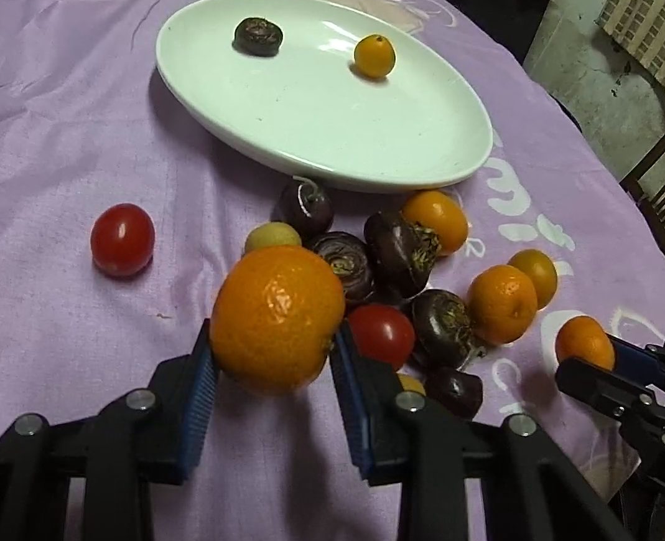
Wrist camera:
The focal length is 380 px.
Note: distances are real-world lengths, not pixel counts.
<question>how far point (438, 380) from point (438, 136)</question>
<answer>7.7 inches</answer>
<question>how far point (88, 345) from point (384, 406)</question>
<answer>4.6 inches</answer>
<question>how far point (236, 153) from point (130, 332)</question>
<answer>4.6 inches</answer>
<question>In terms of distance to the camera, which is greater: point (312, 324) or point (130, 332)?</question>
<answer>Point (130, 332)</answer>
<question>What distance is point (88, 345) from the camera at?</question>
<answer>5.0 inches</answer>
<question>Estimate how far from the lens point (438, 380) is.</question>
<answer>6.1 inches</answer>
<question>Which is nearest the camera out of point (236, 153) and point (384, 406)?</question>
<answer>Point (384, 406)</answer>
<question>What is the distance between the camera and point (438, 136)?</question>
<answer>10.8 inches</answer>
